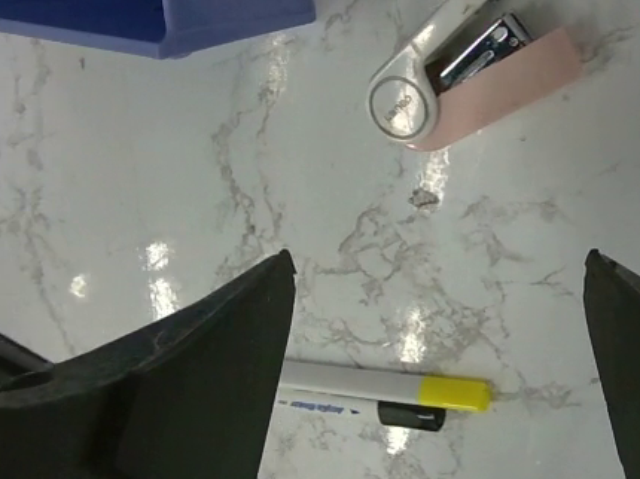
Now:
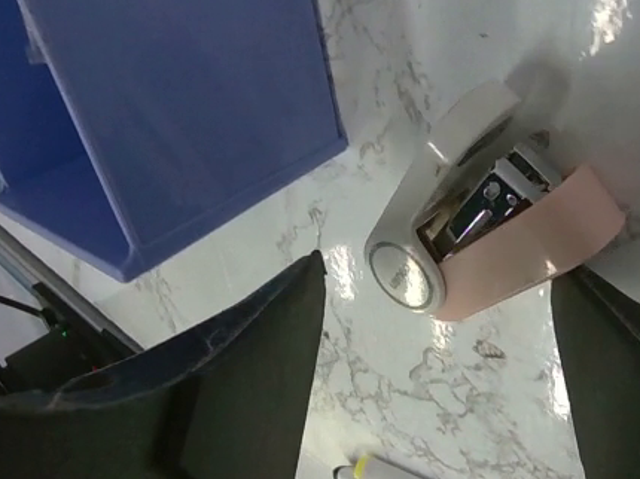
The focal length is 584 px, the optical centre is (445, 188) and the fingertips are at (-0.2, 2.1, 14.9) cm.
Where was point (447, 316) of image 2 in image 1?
[427, 145]
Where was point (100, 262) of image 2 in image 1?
[130, 43]
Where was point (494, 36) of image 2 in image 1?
out of view
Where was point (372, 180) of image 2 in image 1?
[335, 49]
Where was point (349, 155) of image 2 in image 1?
[314, 28]
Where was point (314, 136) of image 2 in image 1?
[295, 0]
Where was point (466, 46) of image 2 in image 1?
out of view
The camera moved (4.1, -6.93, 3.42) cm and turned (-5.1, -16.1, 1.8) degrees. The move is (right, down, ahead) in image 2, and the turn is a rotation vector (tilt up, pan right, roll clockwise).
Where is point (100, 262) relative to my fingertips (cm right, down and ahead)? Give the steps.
Same point in image 1: (130, 43)
Lens distortion: small
Corrected for the turn = (130, 43) rotated by (5.1, 16.1, -1.8) degrees = (309, 11)
Shift in y = 11 − 262 = -251 px
Pixels from centre = 11 − 188 = -177 px
Depth = (focal length × move down − pixels from centre × move ahead) ÷ shift = (584 × (-6.93) − (-177) × 3.42) ÷ (-251) = (-4047.12 − (-605.34)) ÷ (-251) = -3441.78 ÷ (-251) = 13.7 cm
Right of the camera = (x − centre x) × depth ÷ focal length = (100 − 445) × 13.7 ÷ 584 = -8.1 cm
Down from the camera = (y − centre y) × depth ÷ focal length = (262 − 188) × 13.7 ÷ 584 = 1.7 cm
From the fingertips = (right, down, depth) − fingertips = (-8.1, 1.7, 13.7) − (-0.2, 2.1, 14.9) = (-7.9, -0.4, -1.2) cm
Would the fingertips close on that exact spot? no
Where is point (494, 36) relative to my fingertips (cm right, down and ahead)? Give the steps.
Same point in image 1: out of view, so can't triangulate
Depth ≈ 13.2 cm
Right of the camera = (x − centre x) × depth ÷ focal length = (494 − 445) × 13.2 ÷ 584 = 1.1 cm
Down from the camera = (y − centre y) × depth ÷ focal length = (36 − 188) × 13.2 ÷ 584 = -3.4 cm
From the fingertips = (right, down, depth) − fingertips = (1.1, -3.4, 13.2) − (-0.2, 2.1, 14.9) = (1.3, -5.5, -1.7) cm
Would the fingertips close on that exact spot? no
